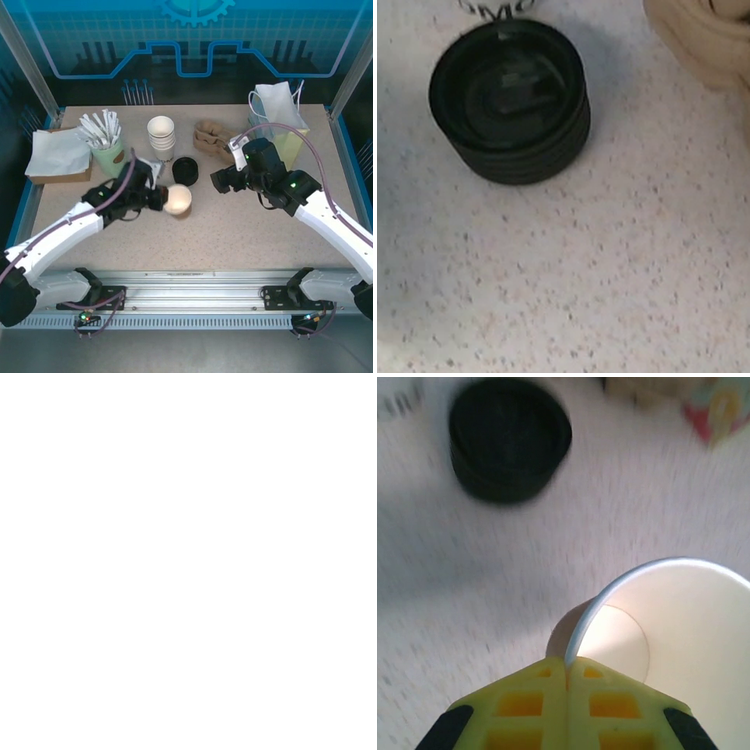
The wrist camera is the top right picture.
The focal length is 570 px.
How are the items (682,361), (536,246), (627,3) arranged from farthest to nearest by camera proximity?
(627,3) > (536,246) > (682,361)

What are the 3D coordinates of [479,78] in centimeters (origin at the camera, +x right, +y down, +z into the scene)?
(-5.0, -6.6, 34.7)

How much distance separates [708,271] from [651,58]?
0.16 meters

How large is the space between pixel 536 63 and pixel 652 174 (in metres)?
0.10

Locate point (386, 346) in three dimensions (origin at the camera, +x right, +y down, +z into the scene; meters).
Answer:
(-0.102, 0.092, 0.343)

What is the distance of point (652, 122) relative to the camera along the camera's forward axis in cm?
38.8

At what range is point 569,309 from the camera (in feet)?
1.13

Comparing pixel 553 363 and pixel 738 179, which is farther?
pixel 738 179

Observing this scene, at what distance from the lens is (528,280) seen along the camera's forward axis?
1.159 feet

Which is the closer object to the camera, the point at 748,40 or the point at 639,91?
the point at 748,40

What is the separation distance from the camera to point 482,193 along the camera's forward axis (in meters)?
0.38

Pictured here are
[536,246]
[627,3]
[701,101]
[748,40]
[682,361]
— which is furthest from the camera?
[627,3]

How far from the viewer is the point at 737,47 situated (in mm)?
310

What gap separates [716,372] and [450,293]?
0.16 meters

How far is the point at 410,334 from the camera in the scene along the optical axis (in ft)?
1.13

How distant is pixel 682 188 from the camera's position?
370mm

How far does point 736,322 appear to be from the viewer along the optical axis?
0.34m

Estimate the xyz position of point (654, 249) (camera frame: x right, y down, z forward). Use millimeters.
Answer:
(56, 39, 357)

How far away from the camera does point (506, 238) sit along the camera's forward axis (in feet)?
1.19

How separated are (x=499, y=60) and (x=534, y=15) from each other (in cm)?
9.5

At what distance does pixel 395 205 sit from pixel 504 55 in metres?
0.12

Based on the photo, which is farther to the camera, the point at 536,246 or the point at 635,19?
the point at 635,19

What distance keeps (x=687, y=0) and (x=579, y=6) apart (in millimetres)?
132
